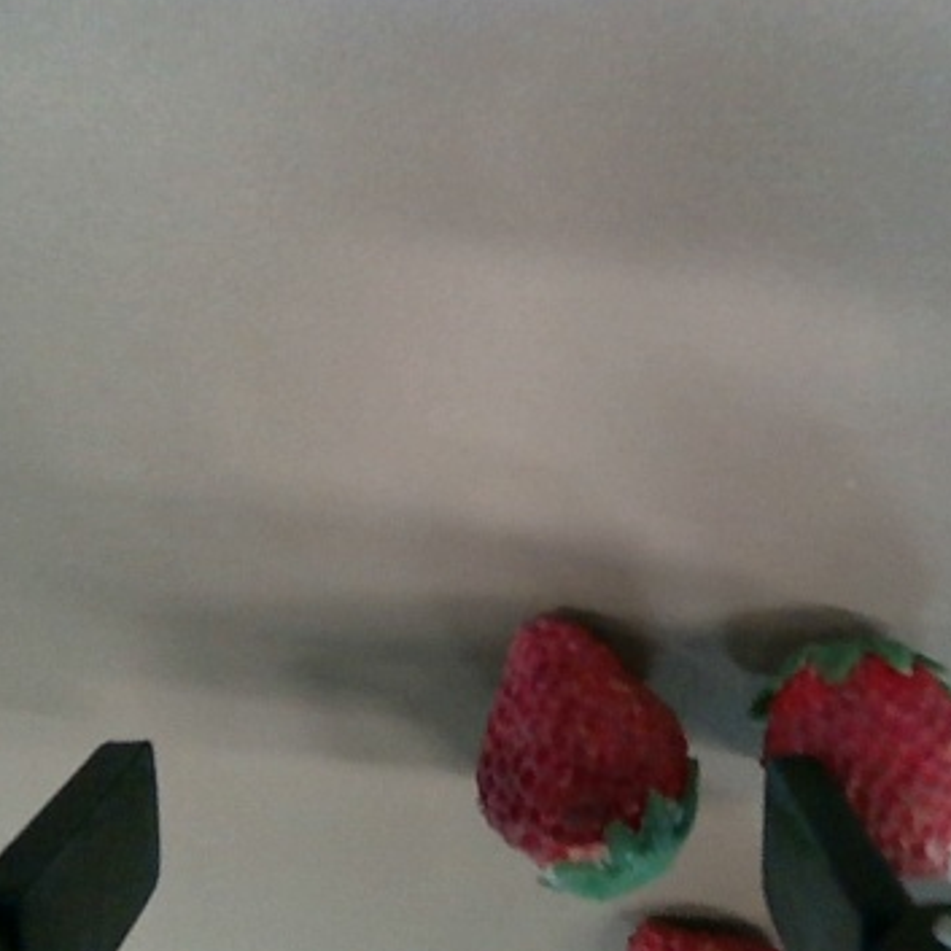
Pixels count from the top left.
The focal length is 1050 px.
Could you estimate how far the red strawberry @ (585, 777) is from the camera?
Roughly 14.0 cm from the viewpoint.
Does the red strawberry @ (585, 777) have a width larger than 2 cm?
yes
